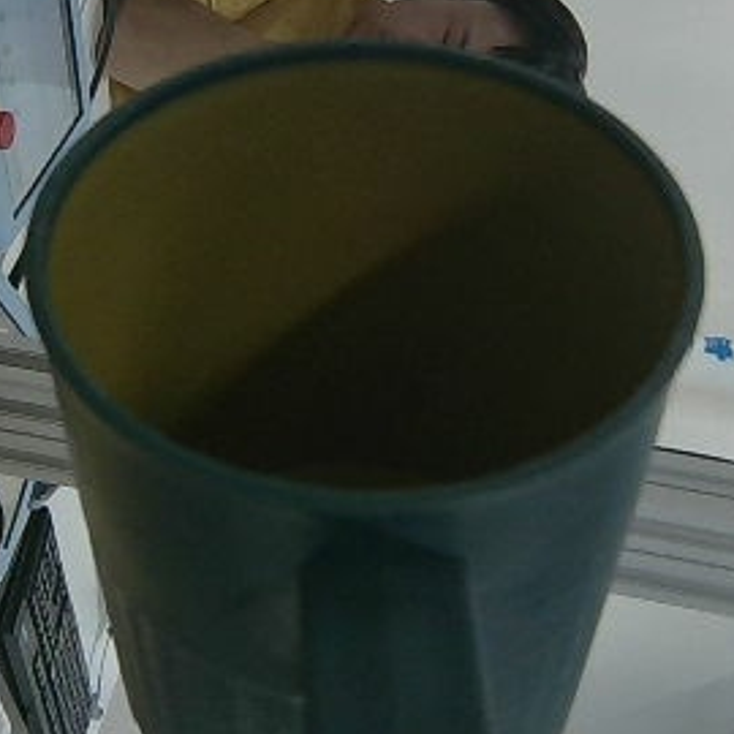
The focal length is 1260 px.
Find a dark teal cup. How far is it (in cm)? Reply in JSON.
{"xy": [365, 297], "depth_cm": 20.0}
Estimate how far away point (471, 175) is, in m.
0.183
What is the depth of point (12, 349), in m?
0.533
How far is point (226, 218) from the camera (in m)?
0.188
